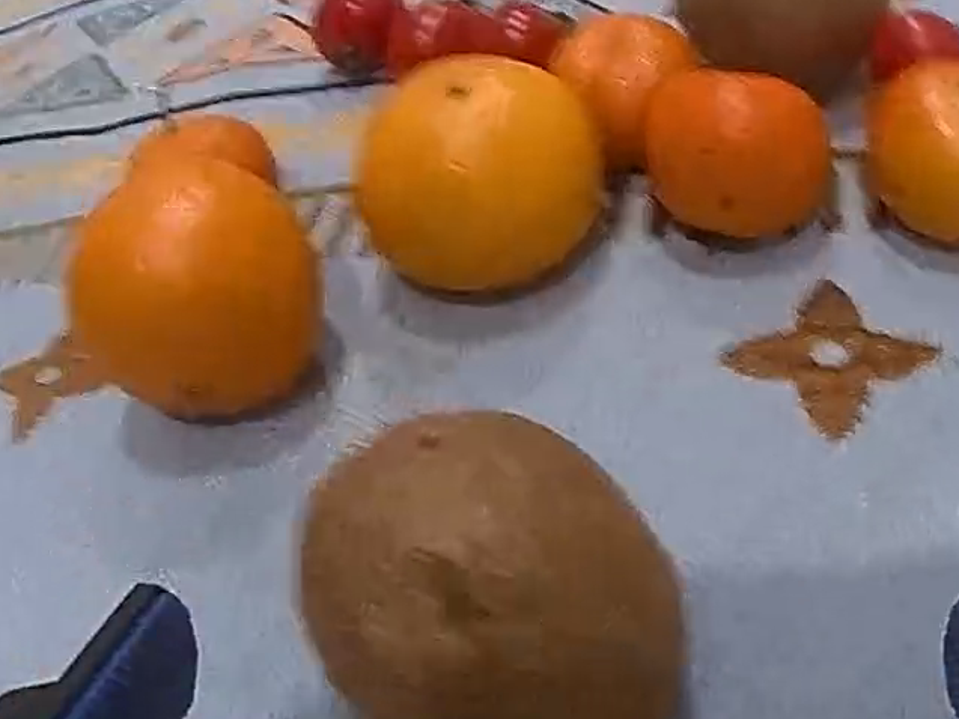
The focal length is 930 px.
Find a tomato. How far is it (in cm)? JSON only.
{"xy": [905, 36], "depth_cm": 21.5}
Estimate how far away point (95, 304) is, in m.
0.173
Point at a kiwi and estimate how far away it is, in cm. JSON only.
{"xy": [487, 593], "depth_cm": 11.3}
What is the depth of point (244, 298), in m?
0.178
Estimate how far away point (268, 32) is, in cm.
34.2
